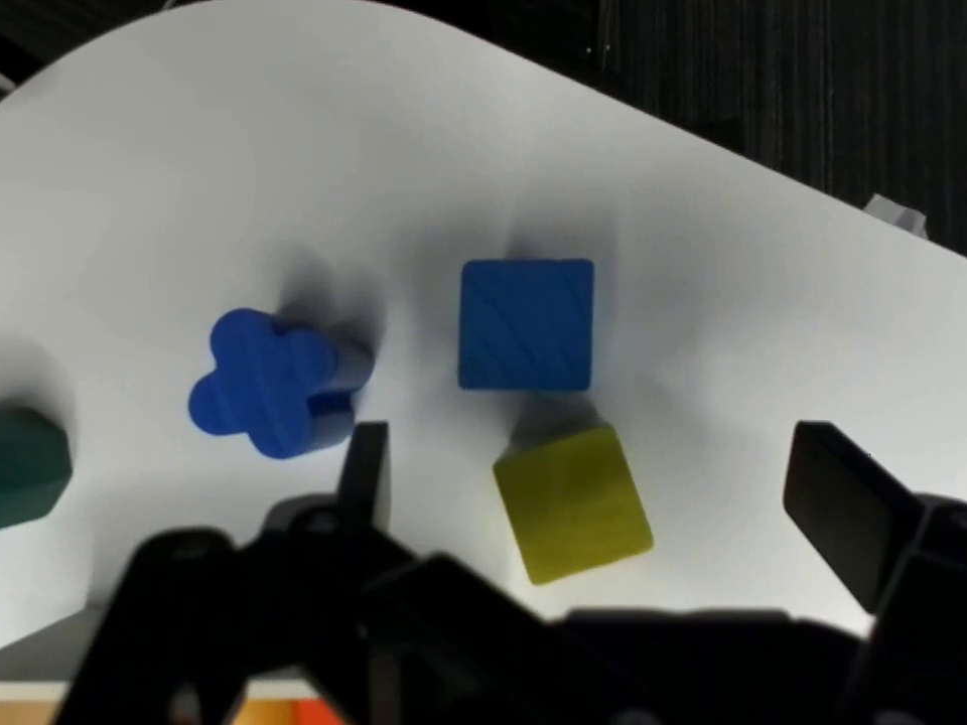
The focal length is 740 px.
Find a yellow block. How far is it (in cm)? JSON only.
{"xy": [568, 491], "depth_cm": 16.6}
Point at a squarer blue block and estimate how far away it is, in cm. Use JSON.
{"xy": [524, 295], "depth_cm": 16.8}
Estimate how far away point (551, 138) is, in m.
0.228
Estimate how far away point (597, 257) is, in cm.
22.6
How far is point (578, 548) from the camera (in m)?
0.165
